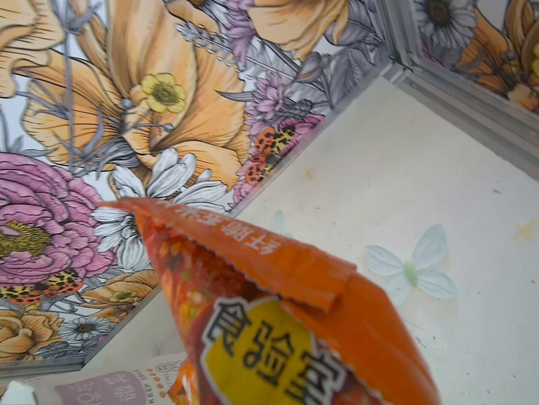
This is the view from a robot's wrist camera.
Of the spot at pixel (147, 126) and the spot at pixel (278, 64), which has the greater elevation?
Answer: It's the spot at pixel (147, 126).
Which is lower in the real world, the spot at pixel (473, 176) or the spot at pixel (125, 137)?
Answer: The spot at pixel (473, 176) is lower.
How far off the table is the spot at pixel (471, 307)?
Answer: Its height is 0.000m.
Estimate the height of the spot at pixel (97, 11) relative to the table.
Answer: Its height is 0.352m.
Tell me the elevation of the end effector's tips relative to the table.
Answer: The tips are 0.288m up.
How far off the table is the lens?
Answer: It's 0.374m up.
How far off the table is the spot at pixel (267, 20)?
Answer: It's 0.195m up.
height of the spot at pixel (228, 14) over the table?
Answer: Its height is 0.240m.
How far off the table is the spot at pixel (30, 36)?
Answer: Its height is 0.389m.
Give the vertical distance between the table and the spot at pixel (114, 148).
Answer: Its height is 0.258m.
